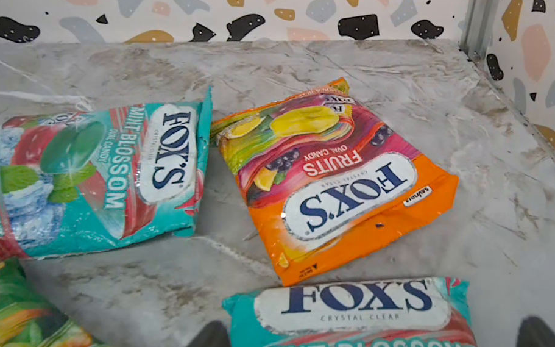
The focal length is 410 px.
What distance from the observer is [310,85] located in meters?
0.426

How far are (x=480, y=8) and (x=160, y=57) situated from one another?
0.406 m

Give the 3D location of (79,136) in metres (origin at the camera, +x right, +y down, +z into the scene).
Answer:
(-0.125, -0.026, 0.309)

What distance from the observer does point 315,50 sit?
1.593 feet

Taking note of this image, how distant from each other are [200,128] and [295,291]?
0.489 feet

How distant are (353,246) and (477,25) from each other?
41.5 centimetres

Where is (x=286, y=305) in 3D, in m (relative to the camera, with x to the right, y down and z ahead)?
(0.007, 0.059, 0.215)

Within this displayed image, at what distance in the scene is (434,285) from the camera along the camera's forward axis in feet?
0.730

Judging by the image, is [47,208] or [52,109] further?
[52,109]

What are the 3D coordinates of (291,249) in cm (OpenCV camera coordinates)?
(1.1, 4.0, 25.0)

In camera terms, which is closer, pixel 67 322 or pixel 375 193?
pixel 67 322

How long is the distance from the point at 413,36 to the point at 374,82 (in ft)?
0.541

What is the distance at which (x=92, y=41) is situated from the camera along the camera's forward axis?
1.772 ft

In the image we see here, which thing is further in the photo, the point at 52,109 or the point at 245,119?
the point at 52,109

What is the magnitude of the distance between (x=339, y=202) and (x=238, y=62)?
25.4cm

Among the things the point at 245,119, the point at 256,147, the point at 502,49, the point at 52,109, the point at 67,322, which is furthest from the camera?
the point at 502,49

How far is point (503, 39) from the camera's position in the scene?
0.479 meters

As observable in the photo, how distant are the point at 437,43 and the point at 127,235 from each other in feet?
1.358

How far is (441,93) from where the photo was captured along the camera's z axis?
40.9cm

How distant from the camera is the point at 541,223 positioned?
0.909 ft

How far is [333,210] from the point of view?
10.26 inches

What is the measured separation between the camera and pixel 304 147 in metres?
0.295

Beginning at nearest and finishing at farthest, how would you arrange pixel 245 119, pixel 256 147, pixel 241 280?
pixel 241 280, pixel 256 147, pixel 245 119
